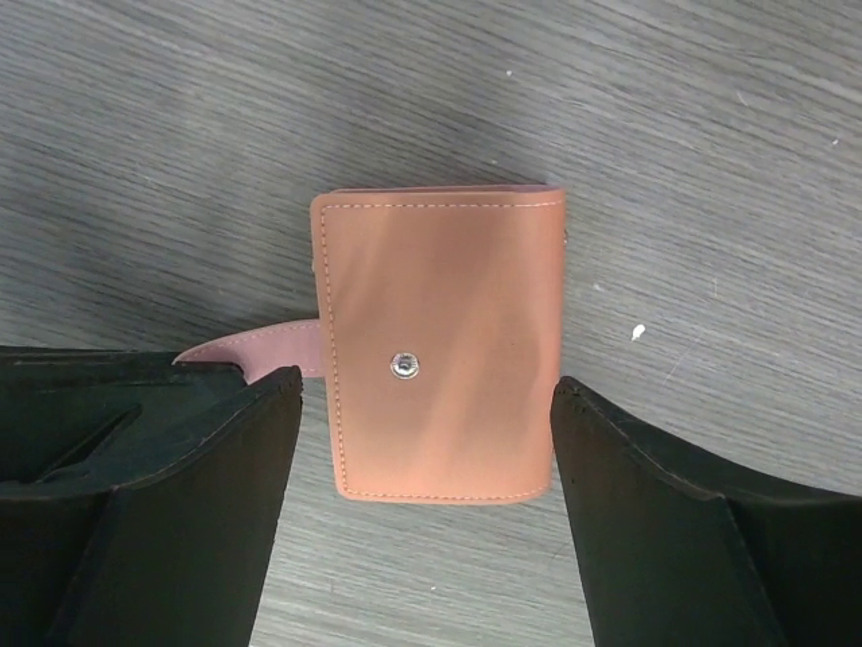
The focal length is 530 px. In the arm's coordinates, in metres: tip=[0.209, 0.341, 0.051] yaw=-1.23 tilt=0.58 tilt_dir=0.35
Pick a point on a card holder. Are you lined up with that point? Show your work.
Card holder: pixel (438, 333)
Where the gripper would land: (424, 367)
Gap right in the picture ≈ 0.005 m
Gap up in the picture ≈ 0.011 m
Picture right, in the arm's axes = (cos(yaw), sin(yaw)) = (cos(-1.23), sin(-1.23)) = (0.334, -0.942)
Picture up, in the arm's axes = (-sin(yaw), cos(yaw)) = (0.942, 0.334)
Move = gap right × picture right + gap up × picture up = 0.005 × (0.334, -0.942) + 0.011 × (0.942, 0.334) = (0.012, -0.001) m
New position = tip + move = (0.209, 0.341) + (0.012, -0.001) = (0.221, 0.340) m
Distance to move = √(0.012² + (-0.001)²) = 0.012 m
Lined up (within 0.02 m)? 0.012 < 0.02, so yes
